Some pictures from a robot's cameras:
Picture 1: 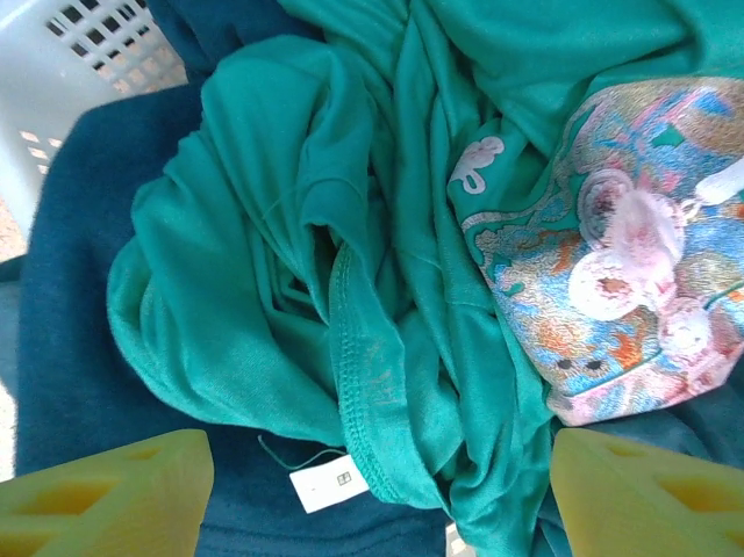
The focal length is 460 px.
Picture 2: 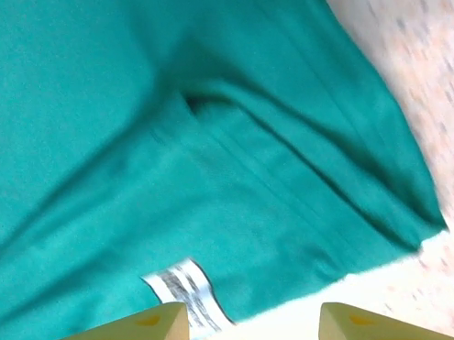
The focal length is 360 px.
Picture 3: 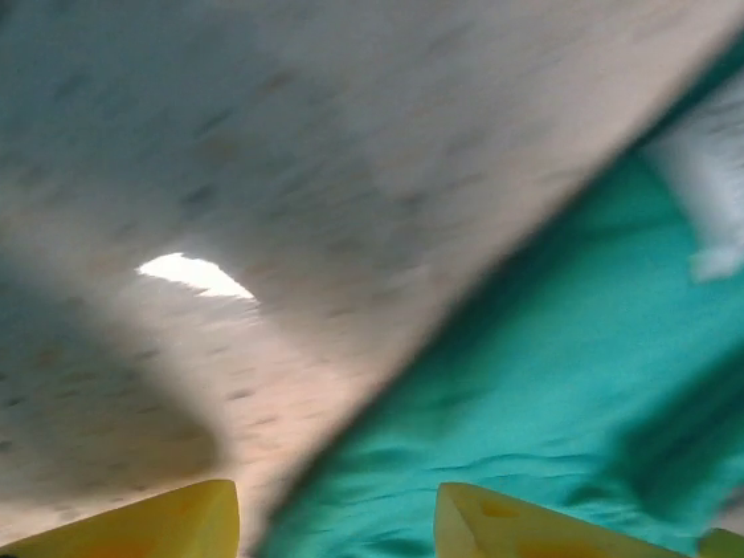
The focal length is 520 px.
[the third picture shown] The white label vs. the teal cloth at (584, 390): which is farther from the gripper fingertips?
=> The white label
